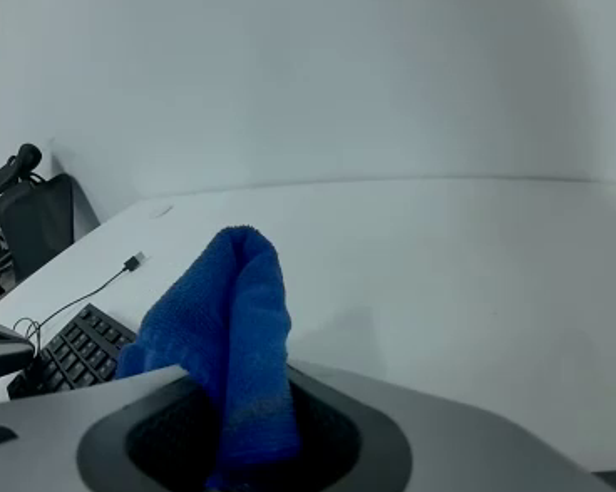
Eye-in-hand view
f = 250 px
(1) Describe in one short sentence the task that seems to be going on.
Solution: The gripper seems to be picking up or moving a blue cloth over a white table.
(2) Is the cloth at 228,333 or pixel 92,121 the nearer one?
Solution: The cloth at 228,333
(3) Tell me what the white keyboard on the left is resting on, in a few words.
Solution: The keyboard is black, on a white surface.
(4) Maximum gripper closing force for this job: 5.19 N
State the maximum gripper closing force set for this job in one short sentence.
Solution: The maximum gripper closing force is 5.19 N.
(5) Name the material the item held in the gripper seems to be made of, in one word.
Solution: Fabric
